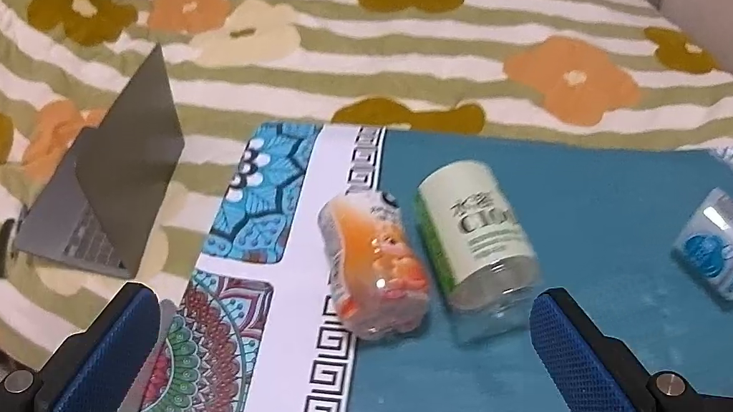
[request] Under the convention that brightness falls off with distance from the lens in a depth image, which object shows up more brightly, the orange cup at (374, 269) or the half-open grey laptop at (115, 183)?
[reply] The orange cup
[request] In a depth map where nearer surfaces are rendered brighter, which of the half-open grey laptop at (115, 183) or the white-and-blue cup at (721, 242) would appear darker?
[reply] The half-open grey laptop
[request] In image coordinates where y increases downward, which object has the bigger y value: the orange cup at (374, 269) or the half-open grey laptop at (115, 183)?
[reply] The orange cup
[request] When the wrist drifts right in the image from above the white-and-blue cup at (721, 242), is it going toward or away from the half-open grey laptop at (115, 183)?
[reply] Away from
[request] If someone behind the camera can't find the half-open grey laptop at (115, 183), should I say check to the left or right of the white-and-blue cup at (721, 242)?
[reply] Left
